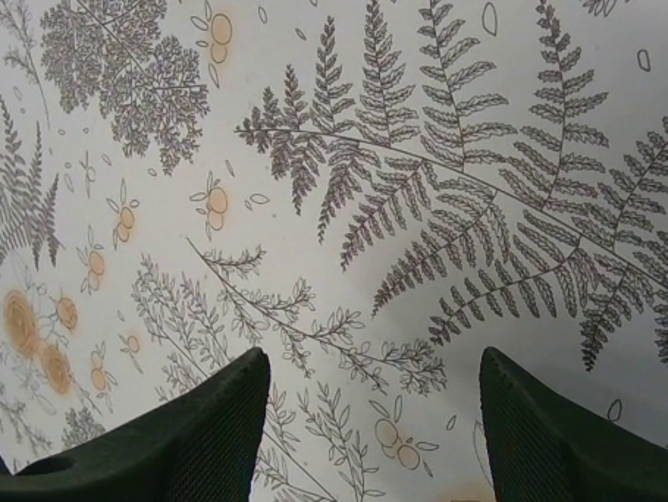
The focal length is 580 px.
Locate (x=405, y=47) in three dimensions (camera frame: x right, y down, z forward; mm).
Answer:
(20, -57, 164)

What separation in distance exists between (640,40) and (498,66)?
3.4 centimetres

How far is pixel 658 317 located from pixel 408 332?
0.07 m

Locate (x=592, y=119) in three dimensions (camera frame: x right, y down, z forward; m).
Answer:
(0.061, -0.031, 0.134)

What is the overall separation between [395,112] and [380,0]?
31 mm

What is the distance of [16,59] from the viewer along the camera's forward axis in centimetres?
30.1

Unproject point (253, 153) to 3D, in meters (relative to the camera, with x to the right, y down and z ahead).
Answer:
(-0.028, -0.034, 0.206)

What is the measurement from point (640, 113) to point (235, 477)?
0.388 ft

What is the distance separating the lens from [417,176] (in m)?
0.17

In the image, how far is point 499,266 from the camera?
153 mm

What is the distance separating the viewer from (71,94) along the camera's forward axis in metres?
0.27

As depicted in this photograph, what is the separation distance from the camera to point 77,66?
26.8 centimetres

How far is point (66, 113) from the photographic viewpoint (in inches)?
10.95

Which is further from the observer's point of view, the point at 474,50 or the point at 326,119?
the point at 326,119

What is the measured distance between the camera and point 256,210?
0.21 metres

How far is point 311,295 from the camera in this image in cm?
19.7

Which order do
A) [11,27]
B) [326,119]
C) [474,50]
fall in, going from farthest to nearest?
[11,27] > [326,119] > [474,50]

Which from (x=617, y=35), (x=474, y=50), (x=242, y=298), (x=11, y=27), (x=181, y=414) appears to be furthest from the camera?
(x=11, y=27)

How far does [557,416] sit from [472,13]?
10.6cm

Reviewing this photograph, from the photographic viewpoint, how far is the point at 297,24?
0.613 feet

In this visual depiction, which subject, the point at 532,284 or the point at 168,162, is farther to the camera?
the point at 168,162

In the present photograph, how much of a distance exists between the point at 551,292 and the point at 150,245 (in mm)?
172

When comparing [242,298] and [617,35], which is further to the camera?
[242,298]
